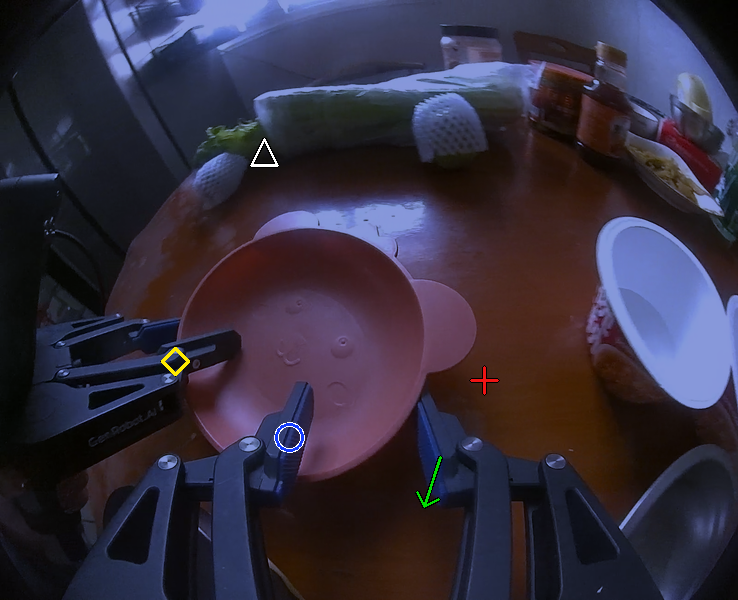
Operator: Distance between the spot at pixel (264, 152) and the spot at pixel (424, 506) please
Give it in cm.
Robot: 35.2
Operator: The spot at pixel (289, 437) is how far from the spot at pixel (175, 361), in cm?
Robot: 7.1
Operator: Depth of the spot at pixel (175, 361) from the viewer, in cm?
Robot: 11.1
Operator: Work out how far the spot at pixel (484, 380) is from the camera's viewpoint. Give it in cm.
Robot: 13.0
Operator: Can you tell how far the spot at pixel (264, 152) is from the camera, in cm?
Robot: 27.4
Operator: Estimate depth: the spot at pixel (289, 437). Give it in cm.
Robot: 8.6
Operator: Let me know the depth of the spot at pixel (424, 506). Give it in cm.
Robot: 10.6
